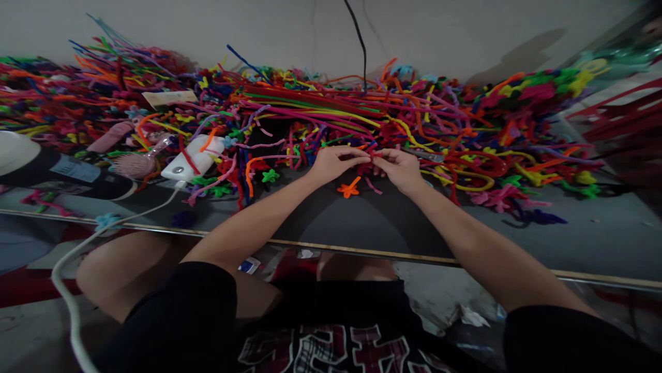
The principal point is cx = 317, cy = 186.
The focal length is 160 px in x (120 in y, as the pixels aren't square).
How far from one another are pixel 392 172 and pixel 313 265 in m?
0.413

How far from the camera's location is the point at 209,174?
0.354 metres

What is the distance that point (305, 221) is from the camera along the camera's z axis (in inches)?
11.86

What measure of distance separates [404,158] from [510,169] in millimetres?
262

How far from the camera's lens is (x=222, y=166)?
331 millimetres

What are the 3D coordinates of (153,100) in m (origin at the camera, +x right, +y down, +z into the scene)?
(-0.385, -0.267, 0.384)

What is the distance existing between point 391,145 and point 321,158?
0.650 feet

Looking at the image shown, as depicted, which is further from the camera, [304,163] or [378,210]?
[304,163]

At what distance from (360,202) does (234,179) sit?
0.819ft

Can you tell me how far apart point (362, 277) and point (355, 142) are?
40.6 cm

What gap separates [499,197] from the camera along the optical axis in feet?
1.002

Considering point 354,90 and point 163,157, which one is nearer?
point 163,157

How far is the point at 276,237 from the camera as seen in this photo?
287 mm

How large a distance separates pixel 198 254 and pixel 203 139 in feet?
1.035

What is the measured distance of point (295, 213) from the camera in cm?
31.2

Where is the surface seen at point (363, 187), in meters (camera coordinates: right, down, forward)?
(0.094, 0.003, 0.334)

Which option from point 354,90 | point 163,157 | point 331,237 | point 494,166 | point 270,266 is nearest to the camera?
point 331,237

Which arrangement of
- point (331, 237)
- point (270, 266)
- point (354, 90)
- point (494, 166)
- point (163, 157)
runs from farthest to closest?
1. point (270, 266)
2. point (354, 90)
3. point (163, 157)
4. point (494, 166)
5. point (331, 237)

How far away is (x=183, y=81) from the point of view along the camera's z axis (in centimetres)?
49.0

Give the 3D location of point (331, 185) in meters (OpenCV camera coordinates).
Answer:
(0.029, -0.004, 0.340)

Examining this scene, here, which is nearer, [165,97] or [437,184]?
[437,184]

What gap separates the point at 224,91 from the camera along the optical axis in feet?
1.487

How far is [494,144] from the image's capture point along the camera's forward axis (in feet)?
1.122
